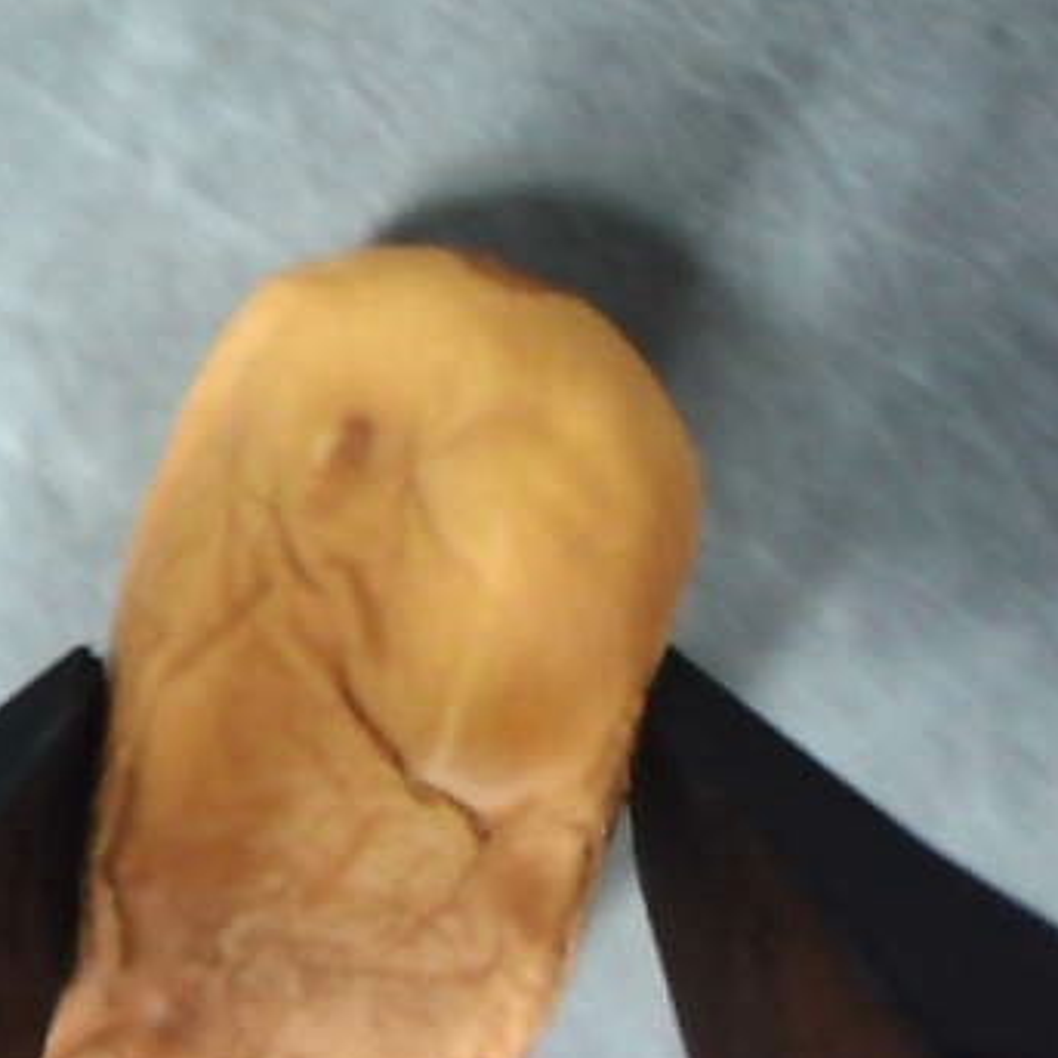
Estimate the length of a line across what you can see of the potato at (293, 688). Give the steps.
True span ≈ 4.1 cm
Endpoints: (112, 641), (629, 777)
Span in the image = √((629 - 112)² + (777 - 641)²) = 535 px
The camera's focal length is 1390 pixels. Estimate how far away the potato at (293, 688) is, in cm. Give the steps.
Distance from the camera = focal length · true span / span in the image = 1390 · 4.1 / 535 = 10.7 cm
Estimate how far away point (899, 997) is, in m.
0.07
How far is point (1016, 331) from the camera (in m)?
0.14
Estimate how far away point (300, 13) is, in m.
0.14
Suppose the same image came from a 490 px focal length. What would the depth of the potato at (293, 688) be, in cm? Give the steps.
Distance from the camera = focal length · true span / span in the image = 490 · 4.1 / 535 = 3.8 cm
